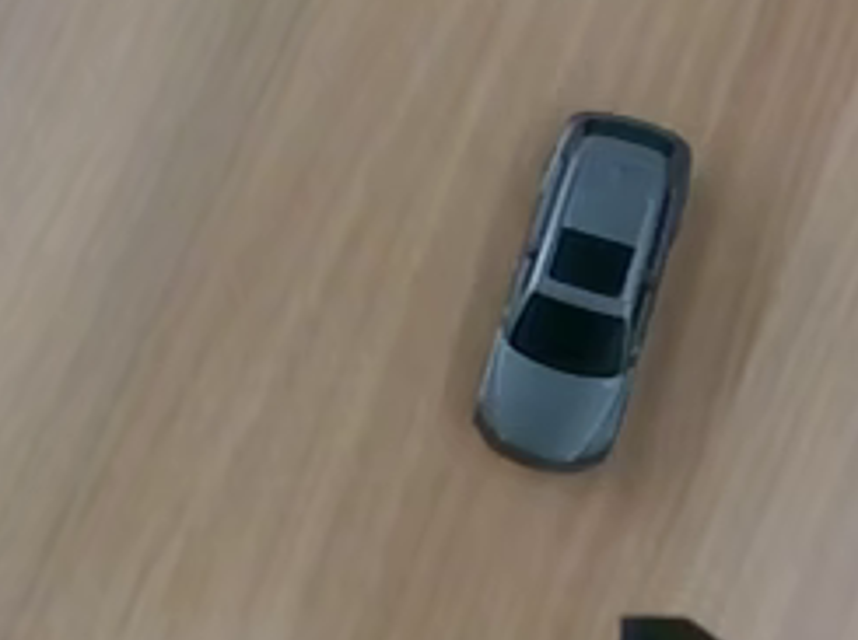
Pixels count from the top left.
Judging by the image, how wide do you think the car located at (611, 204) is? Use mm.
about 25 mm
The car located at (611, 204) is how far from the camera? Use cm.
about 24.7 cm
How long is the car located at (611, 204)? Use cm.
about 6.7 cm
